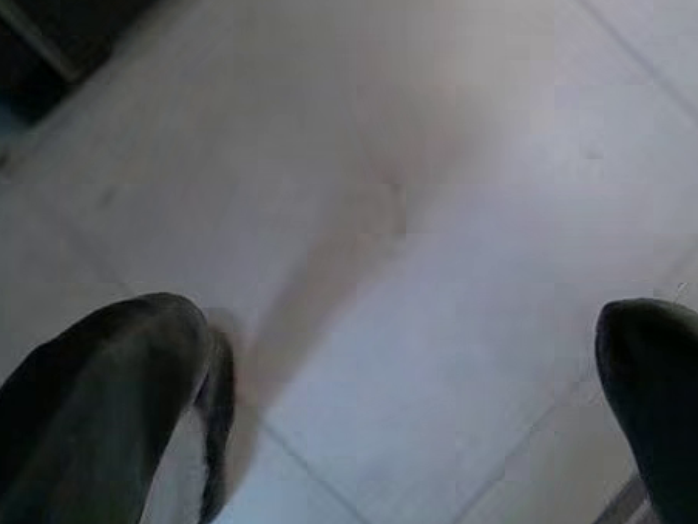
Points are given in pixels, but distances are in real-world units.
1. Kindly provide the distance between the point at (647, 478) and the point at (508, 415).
Straight-line distance, the point at (647, 478) to the point at (508, 415): 58.8 cm.
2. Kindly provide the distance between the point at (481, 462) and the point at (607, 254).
Straight-line distance, the point at (481, 462) to the point at (607, 254): 25.9 cm.
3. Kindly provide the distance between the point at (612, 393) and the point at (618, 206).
Straight-line distance, the point at (612, 393) to the point at (618, 206): 62.8 cm.
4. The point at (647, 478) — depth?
The point at (647, 478) has a depth from the camera of 9.0 cm.
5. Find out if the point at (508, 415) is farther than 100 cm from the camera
no
